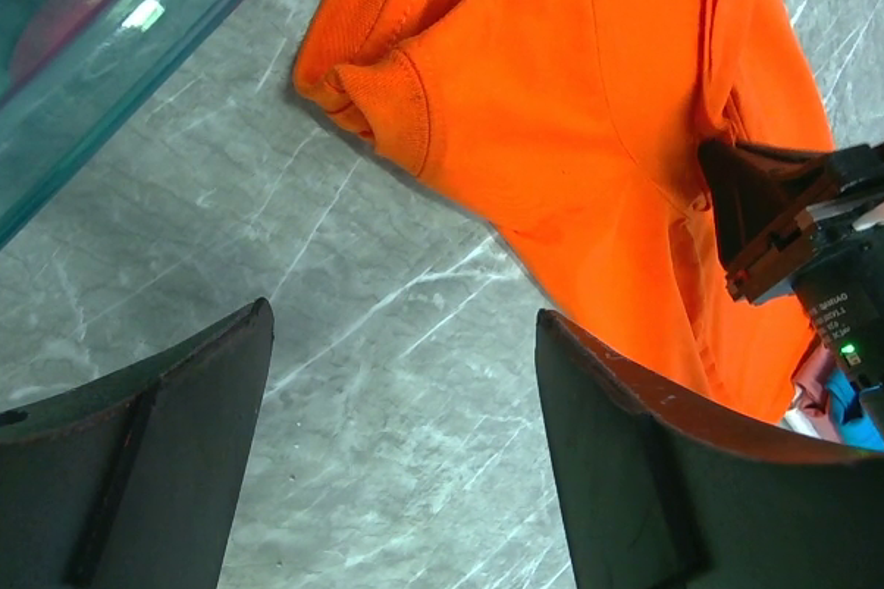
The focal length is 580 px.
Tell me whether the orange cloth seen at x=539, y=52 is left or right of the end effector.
Right
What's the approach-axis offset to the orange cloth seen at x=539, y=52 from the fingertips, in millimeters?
Around 128 millimeters
